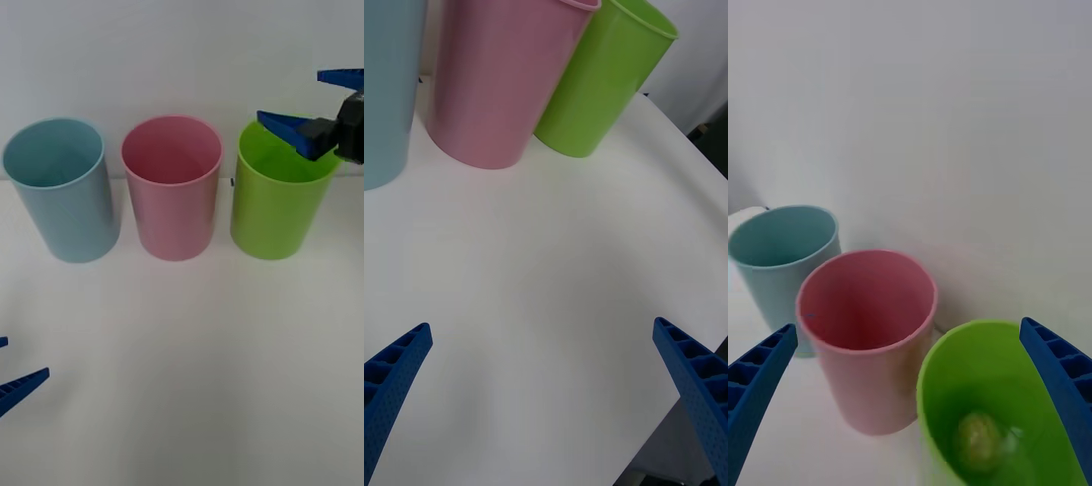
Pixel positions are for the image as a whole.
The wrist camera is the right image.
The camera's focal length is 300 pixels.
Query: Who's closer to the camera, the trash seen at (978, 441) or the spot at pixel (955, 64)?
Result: spot at pixel (955, 64)
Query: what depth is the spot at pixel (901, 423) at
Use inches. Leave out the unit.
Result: 16.7
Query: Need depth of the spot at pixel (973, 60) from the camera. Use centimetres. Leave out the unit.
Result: 28.7
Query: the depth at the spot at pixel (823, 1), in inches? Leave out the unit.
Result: 15.0
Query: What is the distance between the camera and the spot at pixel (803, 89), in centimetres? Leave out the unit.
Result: 49.5
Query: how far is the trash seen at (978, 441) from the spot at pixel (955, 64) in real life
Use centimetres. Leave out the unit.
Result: 42.2
